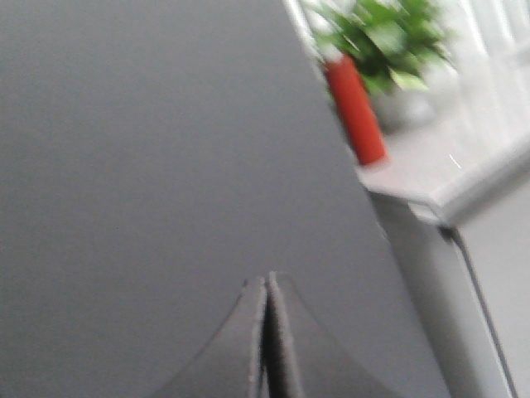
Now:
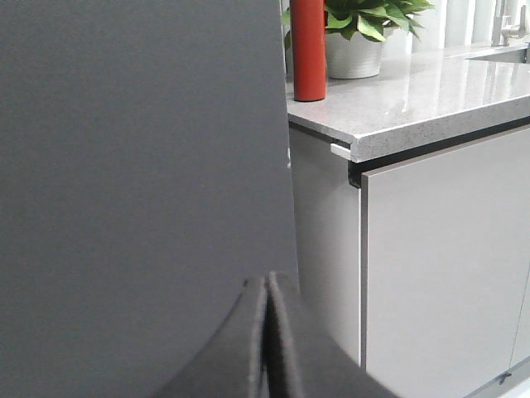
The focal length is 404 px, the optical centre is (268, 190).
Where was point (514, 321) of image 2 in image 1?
out of view
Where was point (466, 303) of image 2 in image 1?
out of view
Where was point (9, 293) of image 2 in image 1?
out of view
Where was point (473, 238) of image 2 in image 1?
out of view
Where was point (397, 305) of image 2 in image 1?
out of view
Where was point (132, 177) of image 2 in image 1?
hidden
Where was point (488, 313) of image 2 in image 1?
out of view
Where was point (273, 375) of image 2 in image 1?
on the gripper
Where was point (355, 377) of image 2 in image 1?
on the gripper
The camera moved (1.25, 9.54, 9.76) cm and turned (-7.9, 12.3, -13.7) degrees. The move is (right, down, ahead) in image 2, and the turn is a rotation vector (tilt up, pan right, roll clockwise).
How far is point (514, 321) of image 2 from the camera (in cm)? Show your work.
In image 1: out of view, so can't triangulate
Estimated depth ≈ 110.5 cm
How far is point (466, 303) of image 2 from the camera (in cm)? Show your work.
In image 1: out of view, so can't triangulate
Estimated depth ≈ 95.4 cm
